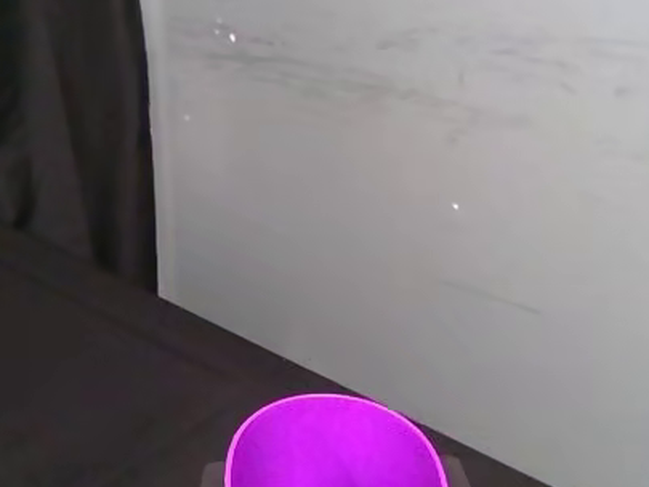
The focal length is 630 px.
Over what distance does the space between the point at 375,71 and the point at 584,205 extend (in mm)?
252

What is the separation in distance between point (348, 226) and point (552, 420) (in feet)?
1.026

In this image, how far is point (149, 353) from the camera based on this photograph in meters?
0.462

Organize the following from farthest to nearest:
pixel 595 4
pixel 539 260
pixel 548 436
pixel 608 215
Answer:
pixel 548 436 > pixel 539 260 > pixel 608 215 > pixel 595 4

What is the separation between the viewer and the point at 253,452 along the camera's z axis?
173 millimetres

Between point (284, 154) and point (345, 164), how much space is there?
3.51 inches

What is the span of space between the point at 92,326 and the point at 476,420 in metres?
0.457

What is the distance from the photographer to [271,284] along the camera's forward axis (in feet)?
2.835

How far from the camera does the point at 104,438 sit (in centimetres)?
37.3

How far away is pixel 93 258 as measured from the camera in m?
0.908

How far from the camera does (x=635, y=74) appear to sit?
1.793ft

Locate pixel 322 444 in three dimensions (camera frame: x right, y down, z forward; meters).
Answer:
(-0.001, 0.059, 0.183)

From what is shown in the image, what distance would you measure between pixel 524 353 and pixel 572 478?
0.495 feet

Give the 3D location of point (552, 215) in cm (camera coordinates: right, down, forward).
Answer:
(21.6, -2.6, 61.7)

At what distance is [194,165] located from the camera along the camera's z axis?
88.5 cm

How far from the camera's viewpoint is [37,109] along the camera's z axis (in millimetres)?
816

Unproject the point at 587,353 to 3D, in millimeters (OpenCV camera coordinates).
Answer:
(260, 110, 631)

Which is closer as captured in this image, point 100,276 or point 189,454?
point 189,454

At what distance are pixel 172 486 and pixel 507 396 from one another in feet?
1.512

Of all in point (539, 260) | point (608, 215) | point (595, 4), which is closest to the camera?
point (595, 4)

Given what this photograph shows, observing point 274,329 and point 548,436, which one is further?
point 274,329

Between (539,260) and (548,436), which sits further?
(548,436)

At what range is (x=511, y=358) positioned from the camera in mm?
682
